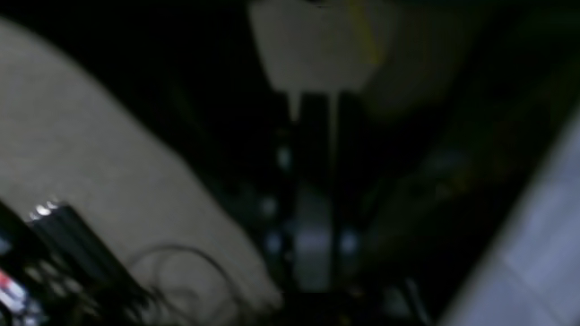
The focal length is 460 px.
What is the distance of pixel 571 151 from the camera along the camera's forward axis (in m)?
0.216

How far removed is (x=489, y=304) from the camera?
0.592 ft

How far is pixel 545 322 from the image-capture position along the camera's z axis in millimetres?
189

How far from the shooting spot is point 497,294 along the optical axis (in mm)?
183

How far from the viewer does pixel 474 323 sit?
17.7 cm

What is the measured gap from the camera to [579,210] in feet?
0.684

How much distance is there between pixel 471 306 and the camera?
0.584ft

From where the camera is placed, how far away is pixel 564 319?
0.192m

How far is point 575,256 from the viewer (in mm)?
202
